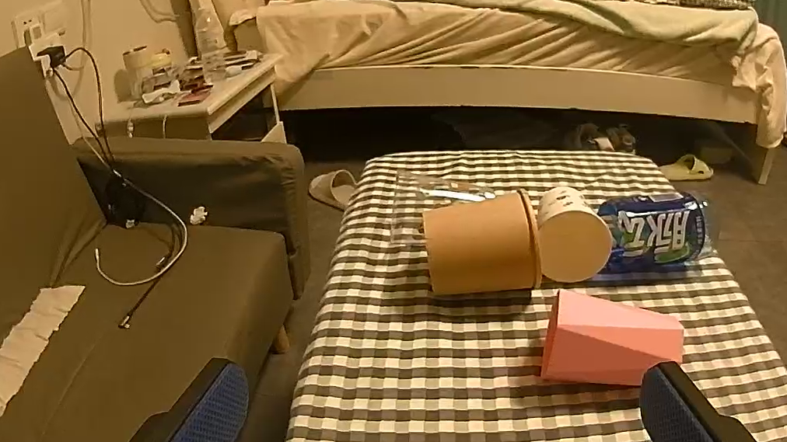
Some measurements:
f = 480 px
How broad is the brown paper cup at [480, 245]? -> The brown paper cup at [480, 245]: about 3.4 in.
